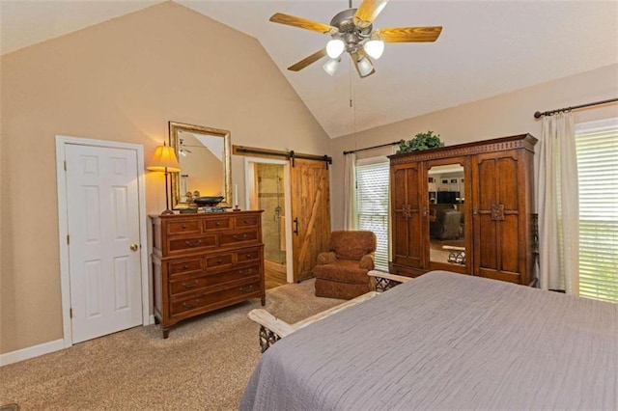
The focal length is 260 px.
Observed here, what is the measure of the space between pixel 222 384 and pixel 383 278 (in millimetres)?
1617

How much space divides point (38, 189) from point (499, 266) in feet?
15.9

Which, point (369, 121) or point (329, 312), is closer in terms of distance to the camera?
point (329, 312)

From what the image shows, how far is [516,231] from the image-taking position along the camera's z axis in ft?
9.20

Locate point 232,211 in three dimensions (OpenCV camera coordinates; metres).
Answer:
(-1.01, 0.08, 3.49)

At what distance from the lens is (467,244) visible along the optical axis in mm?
3137

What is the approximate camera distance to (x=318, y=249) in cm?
525

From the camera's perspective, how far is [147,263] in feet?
10.8

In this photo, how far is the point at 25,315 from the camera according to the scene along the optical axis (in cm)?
255

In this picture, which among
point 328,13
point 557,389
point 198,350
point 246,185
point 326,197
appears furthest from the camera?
point 326,197

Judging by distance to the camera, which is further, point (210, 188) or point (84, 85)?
point (210, 188)

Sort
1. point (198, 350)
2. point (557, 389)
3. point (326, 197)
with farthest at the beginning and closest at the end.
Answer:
point (326, 197) > point (198, 350) > point (557, 389)

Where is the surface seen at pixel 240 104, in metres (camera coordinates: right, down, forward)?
(-1.06, -1.58, 4.13)

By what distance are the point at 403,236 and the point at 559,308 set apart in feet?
7.32

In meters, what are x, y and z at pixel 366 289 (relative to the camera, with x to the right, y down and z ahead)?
(0.80, 1.18, 3.69)

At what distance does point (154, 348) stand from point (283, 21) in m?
3.20

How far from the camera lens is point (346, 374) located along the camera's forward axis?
3.10 feet

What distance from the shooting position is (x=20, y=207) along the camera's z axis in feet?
8.30

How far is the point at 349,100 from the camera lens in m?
4.54

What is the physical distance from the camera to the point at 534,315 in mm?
1389

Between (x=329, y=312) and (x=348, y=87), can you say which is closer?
(x=329, y=312)

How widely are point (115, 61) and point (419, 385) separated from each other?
4.06 meters

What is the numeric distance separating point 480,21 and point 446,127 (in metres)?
1.40
